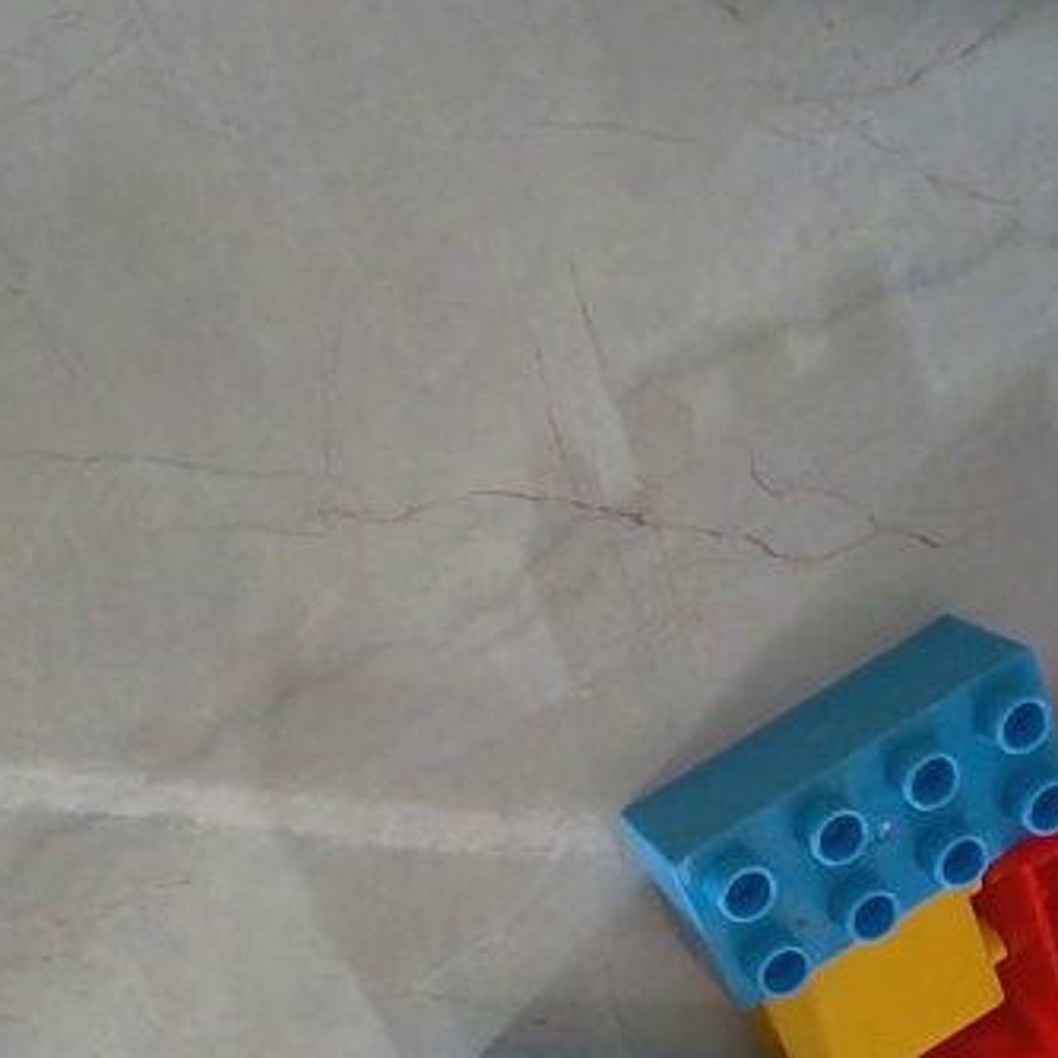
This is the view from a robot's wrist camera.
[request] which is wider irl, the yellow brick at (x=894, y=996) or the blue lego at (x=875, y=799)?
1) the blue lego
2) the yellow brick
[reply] 1
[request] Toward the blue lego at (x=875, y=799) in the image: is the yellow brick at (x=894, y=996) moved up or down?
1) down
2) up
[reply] 2
